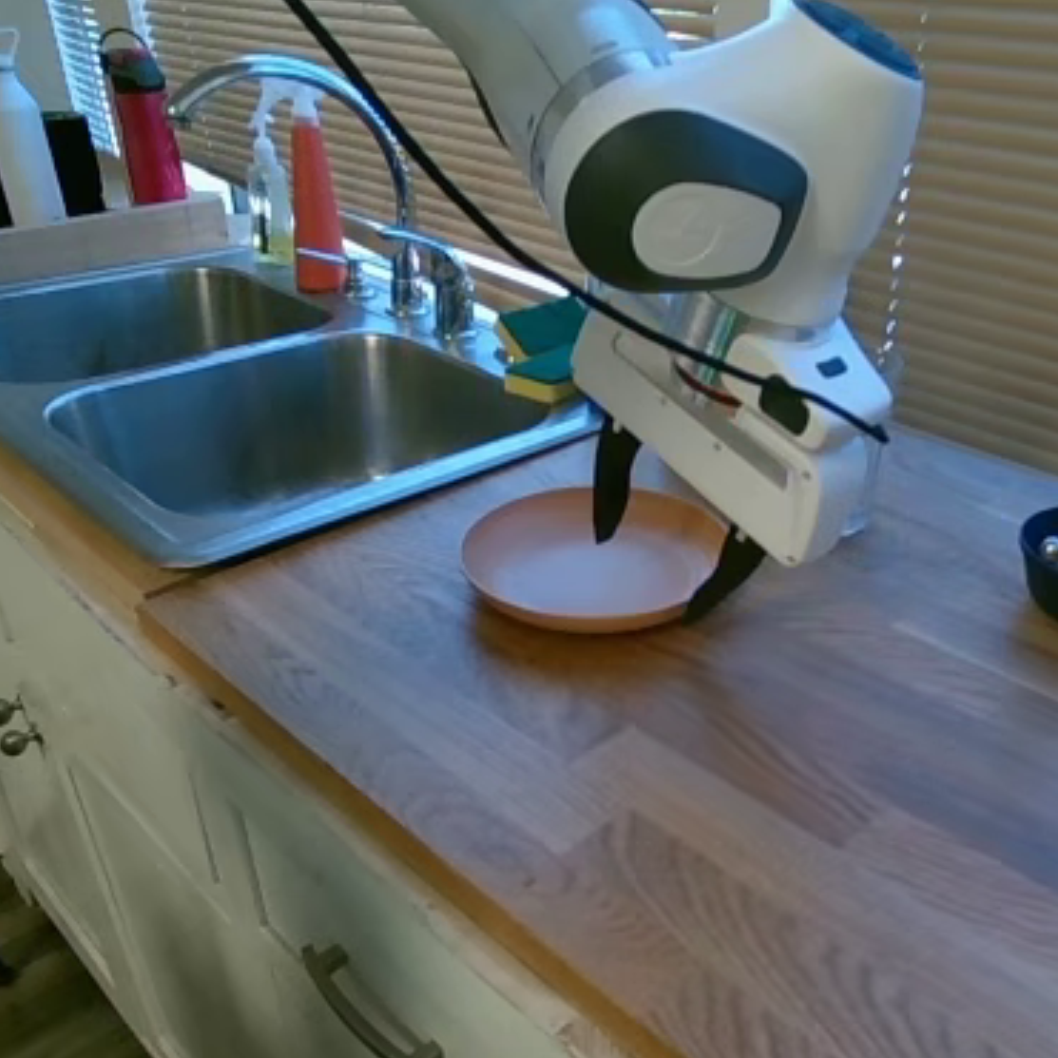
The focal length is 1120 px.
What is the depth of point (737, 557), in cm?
65.0
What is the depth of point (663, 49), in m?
0.48
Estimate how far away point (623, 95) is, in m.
0.46
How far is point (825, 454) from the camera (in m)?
0.57
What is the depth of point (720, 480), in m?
0.63
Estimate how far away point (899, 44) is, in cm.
48.6
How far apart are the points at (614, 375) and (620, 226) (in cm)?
19.2
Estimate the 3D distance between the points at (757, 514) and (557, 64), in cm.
24.7
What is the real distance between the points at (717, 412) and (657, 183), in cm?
17.5
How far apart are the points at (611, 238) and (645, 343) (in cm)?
16.0
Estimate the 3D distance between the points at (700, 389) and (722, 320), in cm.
5.0
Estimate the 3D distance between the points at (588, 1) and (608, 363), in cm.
19.9
